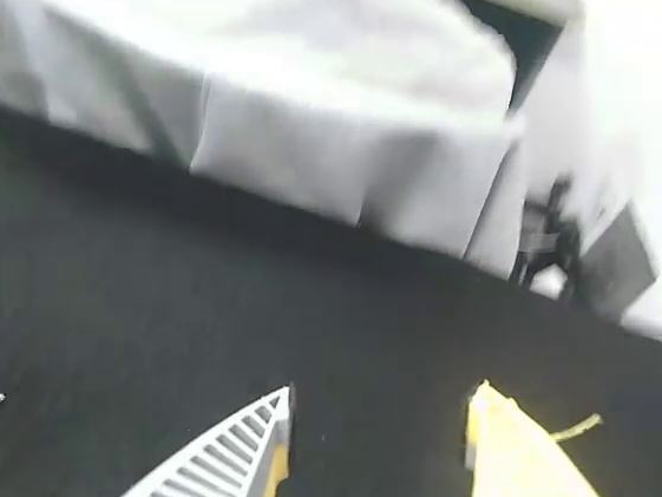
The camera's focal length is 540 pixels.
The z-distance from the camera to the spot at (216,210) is 423 millimeters.
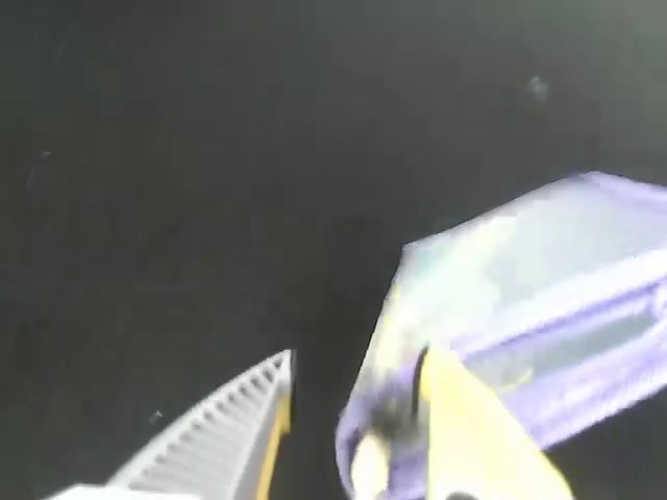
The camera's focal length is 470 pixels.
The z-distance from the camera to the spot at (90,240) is 261 millimeters.
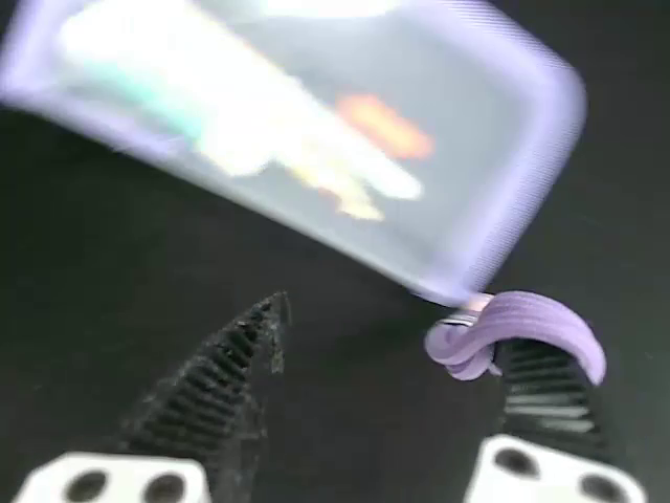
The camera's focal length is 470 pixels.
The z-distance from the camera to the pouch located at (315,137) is 223 millimeters.
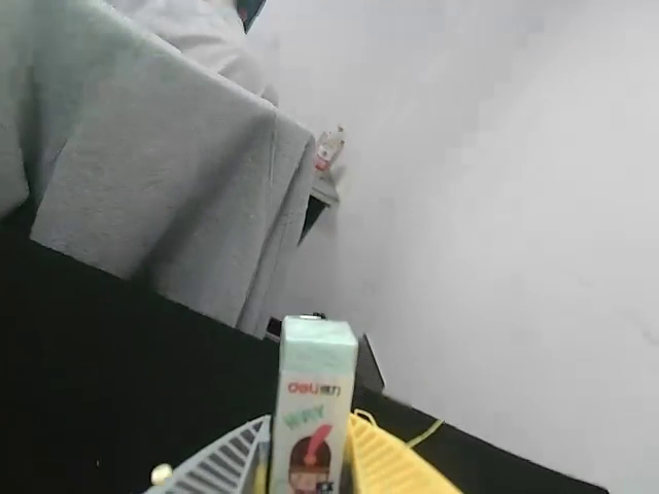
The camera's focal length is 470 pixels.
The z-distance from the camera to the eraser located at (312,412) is 135 millimeters.
